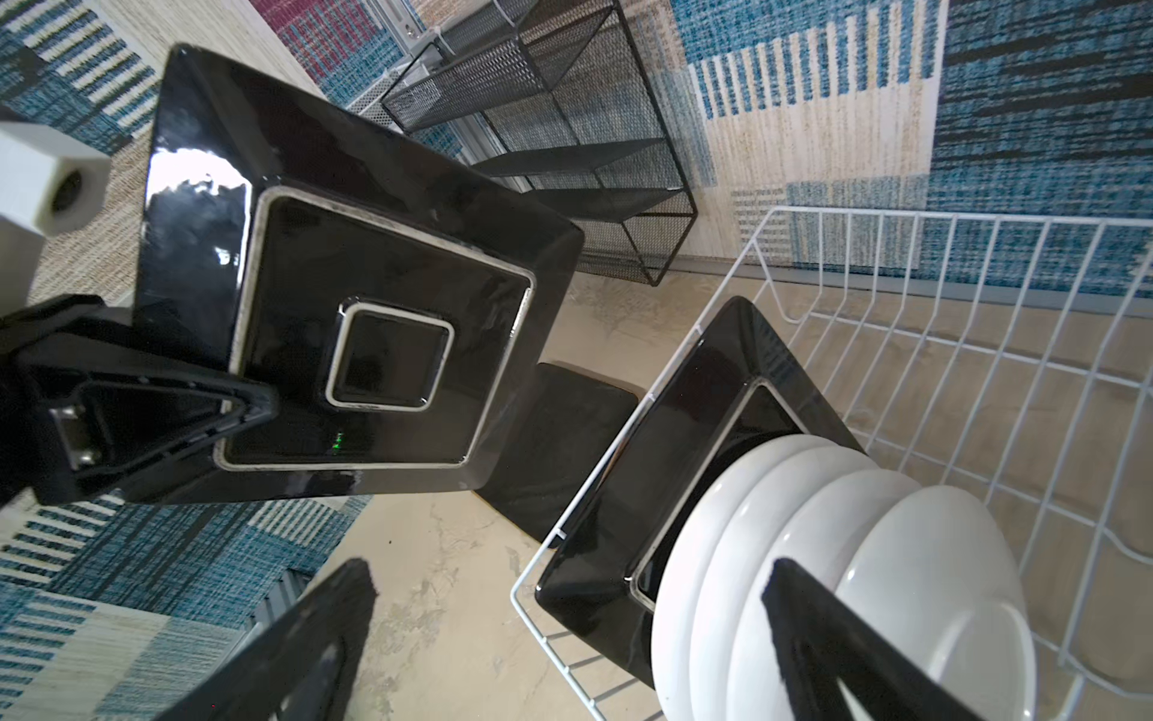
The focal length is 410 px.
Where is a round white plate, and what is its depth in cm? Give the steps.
Position in the image: (802, 474)
Opposite edges: (689, 680), (831, 447)
Apparent size = √((831 − 689)² + (680 − 447)²) = 273 px
True size ≈ 14.3 cm
Depth = focal length × true size ÷ apparent size = 410 × 14.3 ÷ 273 = 21.5 cm
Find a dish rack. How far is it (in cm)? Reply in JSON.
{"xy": [919, 358], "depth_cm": 39.0}
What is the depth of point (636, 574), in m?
0.219
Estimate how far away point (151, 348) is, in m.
0.187
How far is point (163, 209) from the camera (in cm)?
17.1
